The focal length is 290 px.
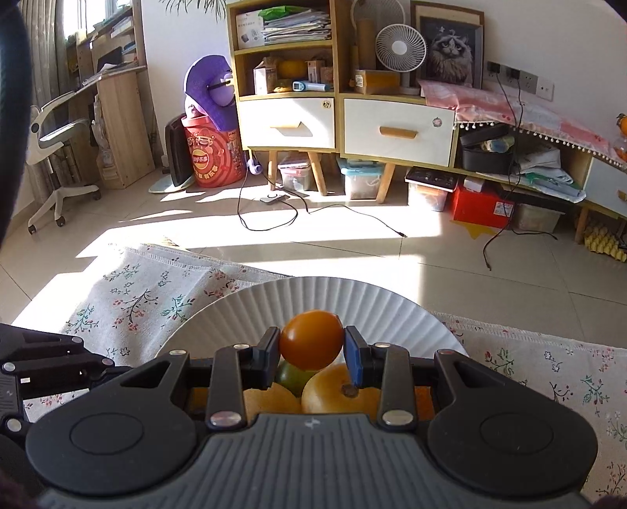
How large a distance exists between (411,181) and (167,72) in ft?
4.456

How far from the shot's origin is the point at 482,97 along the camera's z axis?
2.278ft

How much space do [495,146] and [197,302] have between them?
3.003 feet

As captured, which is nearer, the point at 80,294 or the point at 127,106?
the point at 80,294

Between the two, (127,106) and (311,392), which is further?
(127,106)

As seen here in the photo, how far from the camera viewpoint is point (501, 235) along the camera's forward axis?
2.860 ft

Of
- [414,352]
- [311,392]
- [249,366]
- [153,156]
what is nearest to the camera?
[249,366]

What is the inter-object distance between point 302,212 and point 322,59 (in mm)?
615

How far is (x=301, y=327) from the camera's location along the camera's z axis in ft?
0.436

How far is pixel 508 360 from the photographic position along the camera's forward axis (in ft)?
0.630

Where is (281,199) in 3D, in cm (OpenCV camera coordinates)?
(-11.4, -26.1, 111.2)

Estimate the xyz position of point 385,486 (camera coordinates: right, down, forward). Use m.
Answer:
(0.012, 0.037, 0.037)

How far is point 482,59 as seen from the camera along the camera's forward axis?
0.740 m

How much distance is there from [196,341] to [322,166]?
1.004 m

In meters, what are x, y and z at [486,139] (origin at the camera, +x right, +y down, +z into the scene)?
(0.549, -0.394, 0.725)

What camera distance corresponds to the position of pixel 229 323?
204 millimetres

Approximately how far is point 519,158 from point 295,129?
79.5cm

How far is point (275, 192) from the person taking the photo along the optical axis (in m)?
1.137

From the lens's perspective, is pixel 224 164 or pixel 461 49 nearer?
pixel 461 49

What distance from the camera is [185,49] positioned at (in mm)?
1056

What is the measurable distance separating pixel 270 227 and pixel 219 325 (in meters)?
0.782

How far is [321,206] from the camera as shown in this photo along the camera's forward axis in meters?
1.051

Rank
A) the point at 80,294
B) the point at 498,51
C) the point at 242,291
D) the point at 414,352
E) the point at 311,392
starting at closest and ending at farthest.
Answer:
the point at 311,392
the point at 414,352
the point at 242,291
the point at 80,294
the point at 498,51
